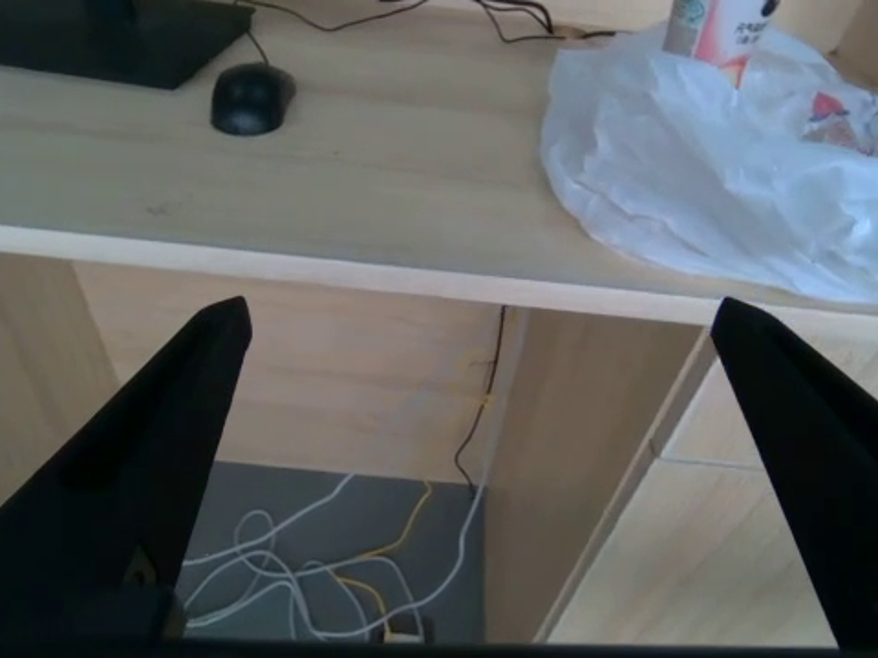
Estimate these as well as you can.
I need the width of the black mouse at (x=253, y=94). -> 5.2cm
